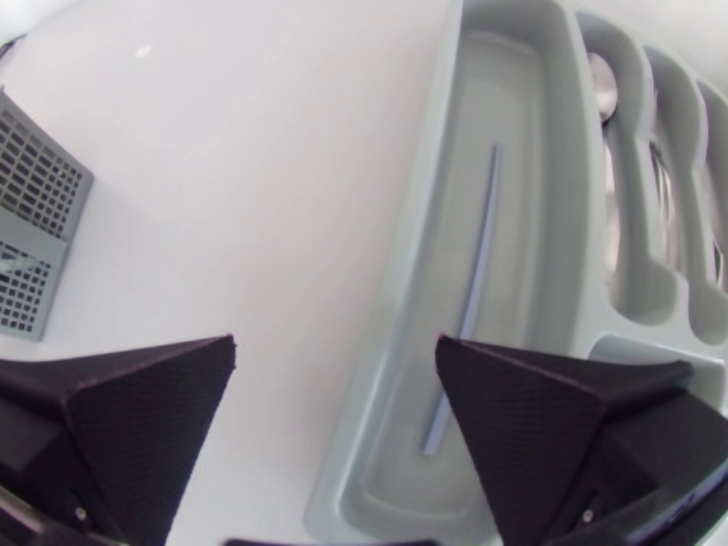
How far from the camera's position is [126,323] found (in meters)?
0.17

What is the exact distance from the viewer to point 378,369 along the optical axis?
0.12 metres

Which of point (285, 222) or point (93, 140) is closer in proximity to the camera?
point (285, 222)

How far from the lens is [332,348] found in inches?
6.54

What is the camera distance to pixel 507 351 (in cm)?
7.5

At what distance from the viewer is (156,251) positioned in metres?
0.18

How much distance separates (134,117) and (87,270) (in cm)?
13.4

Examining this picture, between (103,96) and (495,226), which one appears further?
(103,96)

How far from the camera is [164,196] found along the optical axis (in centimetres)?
19.4

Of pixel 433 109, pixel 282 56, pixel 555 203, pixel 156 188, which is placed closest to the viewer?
pixel 433 109

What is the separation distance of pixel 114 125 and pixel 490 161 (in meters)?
0.30

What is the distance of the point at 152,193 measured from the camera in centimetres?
19.6

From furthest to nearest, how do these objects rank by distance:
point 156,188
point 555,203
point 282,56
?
1. point 282,56
2. point 156,188
3. point 555,203

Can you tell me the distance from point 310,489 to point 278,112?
22.6 centimetres

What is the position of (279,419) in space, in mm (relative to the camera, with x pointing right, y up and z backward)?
(-41, -73, -157)

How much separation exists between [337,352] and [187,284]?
0.09 metres

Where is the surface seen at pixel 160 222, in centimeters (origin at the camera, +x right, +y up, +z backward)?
(-12.9, 3.1, -19.0)

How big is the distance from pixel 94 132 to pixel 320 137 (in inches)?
8.56

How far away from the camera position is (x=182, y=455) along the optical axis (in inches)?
2.63

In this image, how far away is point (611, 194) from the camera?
0.18 m

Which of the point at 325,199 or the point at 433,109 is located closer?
the point at 433,109

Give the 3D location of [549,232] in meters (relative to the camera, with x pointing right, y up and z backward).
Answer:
(0.102, 0.021, -0.168)

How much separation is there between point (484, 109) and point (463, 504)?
0.756 ft
